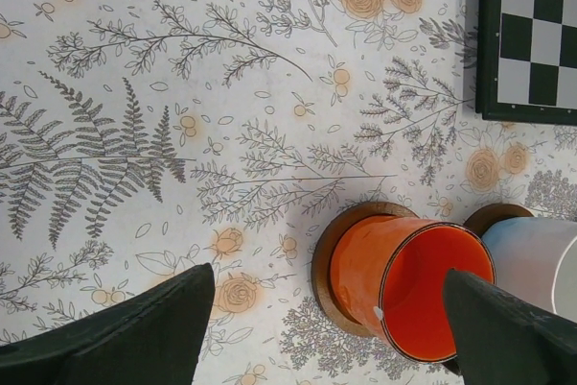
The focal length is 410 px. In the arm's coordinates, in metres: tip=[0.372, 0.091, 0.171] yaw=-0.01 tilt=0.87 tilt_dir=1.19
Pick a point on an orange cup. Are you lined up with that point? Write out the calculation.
Orange cup: pixel (385, 251)
Where the gripper would land if it went straight down: (243, 239)
Offset right in the image ~ 0.067 m
Offset up in the image ~ -0.002 m
Image right, in the arm's axes = (cos(yaw), sin(yaw)) = (cos(-0.01), sin(-0.01)) = (1.000, -0.010)
Image up, in the arm's axes = (-sin(yaw), cos(yaw)) = (0.010, 1.000)
Move = offset right * image right + offset up * image up = 0.067 * (1.000, -0.010) + (-0.002) * (0.010, 1.000) = (0.067, -0.003) m
Goal = tip + move = (0.372, 0.091) + (0.067, -0.003) = (0.439, 0.088) m
Distance to move = sqrt(0.067**2 + (-0.003)**2) = 0.067 m
Lined up (within 0.02 m)? 0.067 >= 0.02, so no
